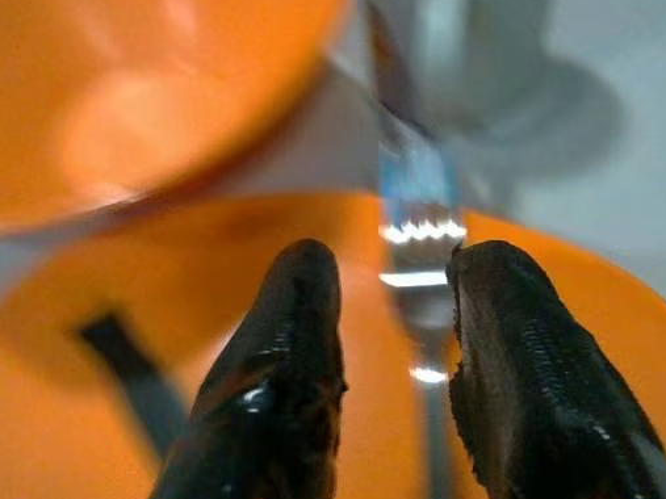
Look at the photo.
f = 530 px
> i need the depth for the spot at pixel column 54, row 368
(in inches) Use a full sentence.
The camera is separated from the spot at pixel column 54, row 368 by 7.1 in.
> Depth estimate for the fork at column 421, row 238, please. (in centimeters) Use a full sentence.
The camera is separated from the fork at column 421, row 238 by 18.3 cm.
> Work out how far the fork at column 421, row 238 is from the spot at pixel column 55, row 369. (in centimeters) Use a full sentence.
Measured point to point, the fork at column 421, row 238 and the spot at pixel column 55, row 369 are 12.8 cm apart.
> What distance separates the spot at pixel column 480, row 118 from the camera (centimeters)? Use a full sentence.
In this image, the depth of the spot at pixel column 480, row 118 is roughly 21.9 cm.
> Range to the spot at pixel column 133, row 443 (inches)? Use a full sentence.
From the viewpoint of this photo, the spot at pixel column 133, row 443 is 6.5 in away.
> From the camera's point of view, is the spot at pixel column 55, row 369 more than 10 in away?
No.
